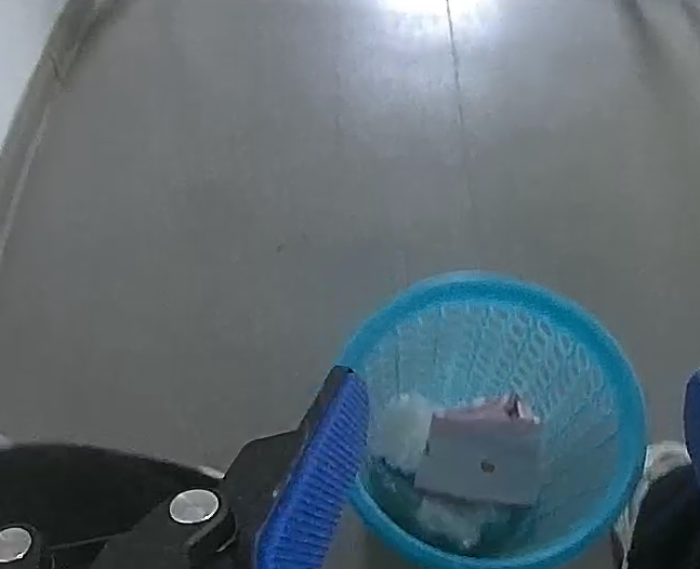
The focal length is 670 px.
Operator: Depth to the spot at pixel 532,477, please. Report lengths in cm. A rough figure will do.
Robot: 68
Operator: The blue basket at 579,542 is how far from the camera (cm)? A rough figure will do.
Robot: 47
Operator: In this photo, does the spot at pixel 528,321 lie less than 90 cm from the point the shot was taken from?
Robot: Yes
